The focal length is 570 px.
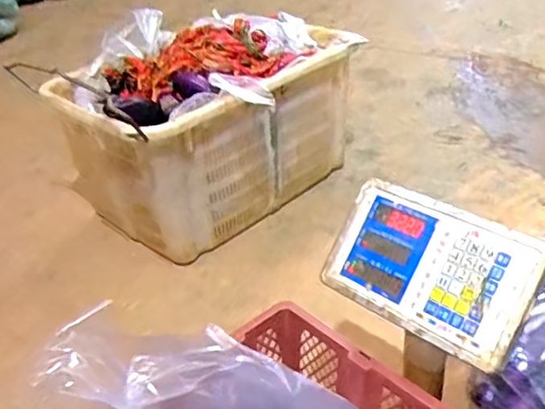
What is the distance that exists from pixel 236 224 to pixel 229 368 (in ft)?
2.699

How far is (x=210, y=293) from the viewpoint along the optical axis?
3.714 ft

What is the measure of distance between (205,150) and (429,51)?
1.321 metres

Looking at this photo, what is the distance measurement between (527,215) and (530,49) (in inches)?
41.20

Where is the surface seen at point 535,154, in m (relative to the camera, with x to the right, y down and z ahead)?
(0.676, -0.129, 1.463)

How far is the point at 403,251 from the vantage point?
661 millimetres

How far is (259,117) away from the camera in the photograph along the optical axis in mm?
1191

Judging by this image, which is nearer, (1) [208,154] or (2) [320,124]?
(1) [208,154]

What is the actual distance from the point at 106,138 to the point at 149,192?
130 mm

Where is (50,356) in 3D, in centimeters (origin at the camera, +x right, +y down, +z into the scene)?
(-15.1, 10.3, 38.8)

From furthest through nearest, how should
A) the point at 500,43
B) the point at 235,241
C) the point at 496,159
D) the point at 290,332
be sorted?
1. the point at 500,43
2. the point at 496,159
3. the point at 235,241
4. the point at 290,332

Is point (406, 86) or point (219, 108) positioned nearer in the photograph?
point (219, 108)

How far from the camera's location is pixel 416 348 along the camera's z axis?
735mm

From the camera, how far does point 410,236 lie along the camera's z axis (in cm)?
66.3

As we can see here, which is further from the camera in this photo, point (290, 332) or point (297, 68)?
point (297, 68)

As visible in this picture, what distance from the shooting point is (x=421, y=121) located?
5.449 feet

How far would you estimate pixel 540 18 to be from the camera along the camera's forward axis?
2.258 meters

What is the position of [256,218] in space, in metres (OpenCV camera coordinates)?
(-0.036, 0.032, 1.301)

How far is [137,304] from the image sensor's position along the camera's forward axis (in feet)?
3.849

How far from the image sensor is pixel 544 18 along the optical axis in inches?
89.42

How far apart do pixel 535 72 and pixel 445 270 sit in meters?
1.505

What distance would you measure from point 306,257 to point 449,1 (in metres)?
1.883

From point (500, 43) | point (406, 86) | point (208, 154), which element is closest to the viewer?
point (208, 154)
